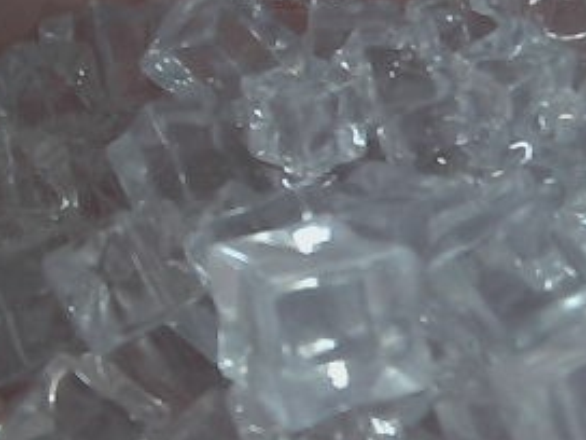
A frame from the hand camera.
Input: What's the z-distance of the surface at (138, 67) from the camera? I need it in centimetres. No need to be exact. Tell me briefly.
Output: The depth is 21 cm.
Input: What's the z-distance of the surface at (35, 139) from the camera? I need it in centimetres. No need to be exact. Tell me briefly.
Output: The depth is 19 cm.
Input: What's the z-distance of the surface at (582, 50) from the camera? I need it in centimetres. No need to be exact. Tell me briefly.
Output: The depth is 22 cm.
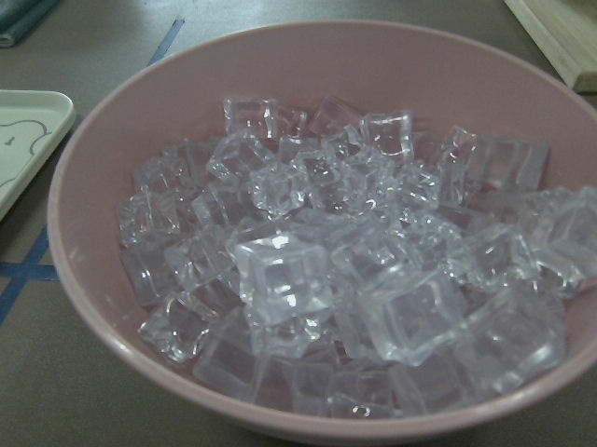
Input: What's the z-distance of the surface at (497, 250) from the camera? I need it in centimetres. No need to be exact. Tell me briefly.
Output: The depth is 15 cm.
Input: What's the z-distance of the surface at (546, 237) from the camera? I need it in centimetres. No need to be exact. Tell me briefly.
Output: The depth is 14 cm.
Input: What's the z-distance of the surface at (112, 61) from the camera? I need it in centimetres. No need to be exact. Tell me briefly.
Output: The depth is 40 cm.
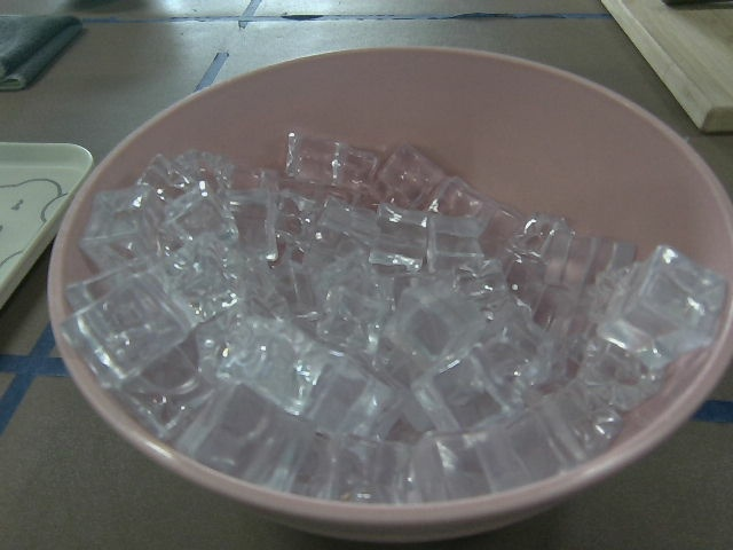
Input: What's the z-distance of the surface at (687, 115) from the camera? I need it in centimetres. No need to be exact. Tell me briefly.
Output: The depth is 36 cm.
Input: What's the z-distance of the surface at (683, 37) from the camera? I need it in centimetres. No need to be exact. Tell me briefly.
Output: The depth is 40 cm.
Input: What's the z-distance of the surface at (479, 165) from the camera? I need it in centimetres. No need to be exact. Tell me briefly.
Output: The depth is 25 cm.
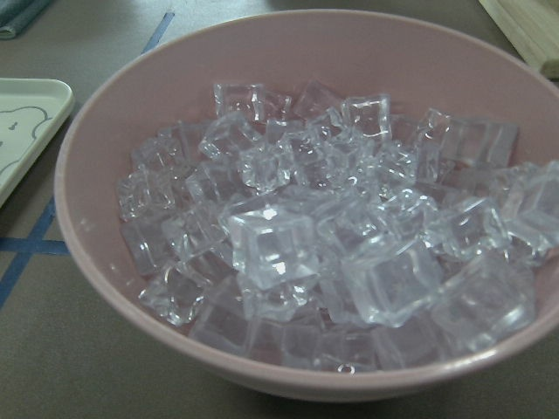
Input: What's the z-distance of the surface at (461, 251) from the camera? I need it in centimetres. No need to be exact. Tell me briefly.
Output: The depth is 15 cm.
Input: What's the z-distance of the surface at (141, 392) from the camera? I need it in centimetres. No need to be exact. Tell me briefly.
Output: The depth is 19 cm.
Input: What's the z-distance of the surface at (471, 289) from the camera? I need it in centimetres. No need to be exact. Tell me briefly.
Output: The depth is 13 cm.
